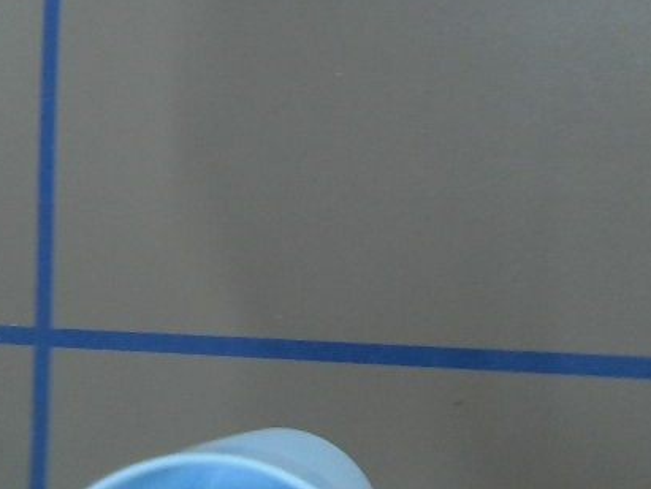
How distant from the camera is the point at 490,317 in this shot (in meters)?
0.347

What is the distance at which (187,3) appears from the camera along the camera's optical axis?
1.250 ft

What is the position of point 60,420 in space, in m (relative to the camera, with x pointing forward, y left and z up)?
(0.386, 0.137, -0.091)

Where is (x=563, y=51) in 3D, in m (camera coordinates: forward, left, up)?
(0.342, -0.113, 0.092)

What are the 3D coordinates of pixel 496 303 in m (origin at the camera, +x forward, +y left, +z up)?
(0.346, -0.081, -0.028)

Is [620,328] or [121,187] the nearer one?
[620,328]

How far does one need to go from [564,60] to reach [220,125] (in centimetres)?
17.3

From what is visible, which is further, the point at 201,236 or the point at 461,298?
the point at 201,236

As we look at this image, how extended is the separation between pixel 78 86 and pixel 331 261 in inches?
6.61

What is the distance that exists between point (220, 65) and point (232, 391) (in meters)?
0.166

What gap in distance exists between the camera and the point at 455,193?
0.352m

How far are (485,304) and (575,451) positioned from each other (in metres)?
0.078

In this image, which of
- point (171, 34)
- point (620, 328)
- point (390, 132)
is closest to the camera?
point (620, 328)

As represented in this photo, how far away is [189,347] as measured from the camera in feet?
1.228

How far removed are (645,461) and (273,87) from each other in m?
0.249

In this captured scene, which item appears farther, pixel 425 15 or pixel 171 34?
pixel 171 34

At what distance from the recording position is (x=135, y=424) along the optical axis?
37.8 cm

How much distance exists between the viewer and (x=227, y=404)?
369 millimetres

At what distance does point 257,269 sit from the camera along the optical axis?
0.370m

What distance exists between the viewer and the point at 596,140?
338 mm

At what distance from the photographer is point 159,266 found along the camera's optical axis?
1.246 ft

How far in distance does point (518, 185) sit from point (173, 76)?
0.186 metres

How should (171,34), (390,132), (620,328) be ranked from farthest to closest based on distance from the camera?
(171,34), (390,132), (620,328)
